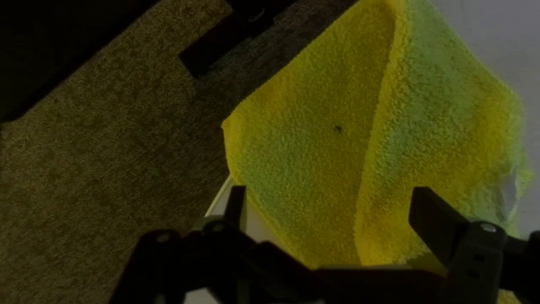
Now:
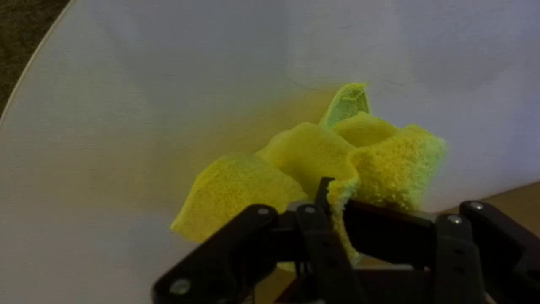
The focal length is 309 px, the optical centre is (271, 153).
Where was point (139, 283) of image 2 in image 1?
out of view
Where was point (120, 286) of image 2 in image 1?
out of view
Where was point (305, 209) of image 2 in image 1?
on the gripper
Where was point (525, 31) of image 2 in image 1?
out of view
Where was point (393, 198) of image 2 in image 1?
moved
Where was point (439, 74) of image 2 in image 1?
out of view
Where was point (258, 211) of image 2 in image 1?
on the gripper
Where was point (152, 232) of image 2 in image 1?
out of view
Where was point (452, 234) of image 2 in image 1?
on the gripper
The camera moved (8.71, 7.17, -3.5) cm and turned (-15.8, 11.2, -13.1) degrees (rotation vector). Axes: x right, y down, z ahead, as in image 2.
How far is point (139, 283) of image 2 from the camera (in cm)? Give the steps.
Same point in image 1: out of view, so can't triangulate
Depth ≈ 41.3 cm
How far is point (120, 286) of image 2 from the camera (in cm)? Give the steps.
Same point in image 1: out of view, so can't triangulate
Depth ≈ 41.4 cm
